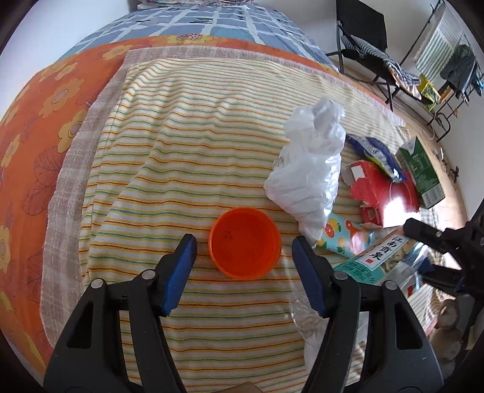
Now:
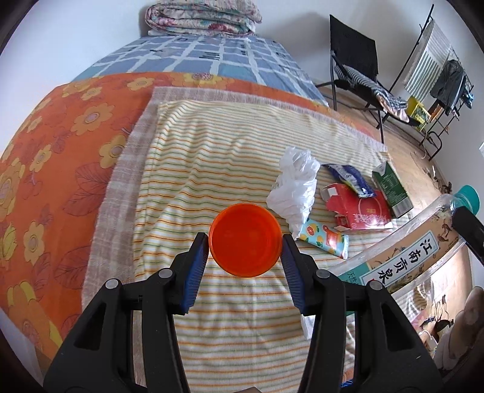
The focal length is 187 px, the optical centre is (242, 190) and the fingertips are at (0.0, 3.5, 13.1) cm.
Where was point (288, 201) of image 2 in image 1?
[301, 189]
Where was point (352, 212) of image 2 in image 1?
[383, 202]
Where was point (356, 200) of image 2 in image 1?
[387, 185]
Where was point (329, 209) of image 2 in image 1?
[355, 197]
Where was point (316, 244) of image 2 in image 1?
[336, 250]
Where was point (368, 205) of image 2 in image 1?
[398, 191]
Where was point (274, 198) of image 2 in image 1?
[278, 183]
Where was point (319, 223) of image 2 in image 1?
[340, 218]
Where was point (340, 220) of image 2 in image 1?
[367, 212]
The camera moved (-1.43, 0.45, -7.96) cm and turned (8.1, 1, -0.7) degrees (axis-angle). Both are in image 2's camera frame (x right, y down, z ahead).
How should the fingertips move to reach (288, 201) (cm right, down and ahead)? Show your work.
Same point in image 1: (301, 189)
Lens distortion: small
With the camera's turn undone = (301, 189) rotated by (-8.1, -1, 0.7) degrees = (298, 216)
Shift in y = 216 − 201 = 15 px
Pixels from centre = 216 − 190 = 26 px
Depth = (focal length × move down − pixels from centre × move ahead) / shift = (187 × 0.45 − 26 × (-7.96)) / 15 = (84.15 − (-206.96)) / 15 = 291.11 / 15 = 19.4 cm
Right of the camera = (x − centre x) × depth / focal length = (288 − 242) × 19.4 / 187 = 4.8 cm
Down from the camera = (y − centre y) × depth / focal length = (201 − 190) × 19.4 / 187 = 1.1 cm
Offset = (right, down, depth) − fingertips = (4.8, 1.1, 19.4) − (0.0, 3.5, 13.1) = (4.8, -2.4, 6.3) cm
If I closed now, would that point be between the fingertips? no
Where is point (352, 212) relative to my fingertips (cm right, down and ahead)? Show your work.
Same point in image 1: (383, 202)
Lens distortion: too large to triangulate
Estimated depth ≈ 23.0 cm
Right of the camera ≈ 15.6 cm
Down from the camera ≈ 3.0 cm
Offset = (right, down, depth) − fingertips = (15.6, 3.0, 23.0) − (0.0, 3.5, 13.1) = (15.6, -0.5, 9.9) cm
If I closed now, would that point be between the fingertips? no
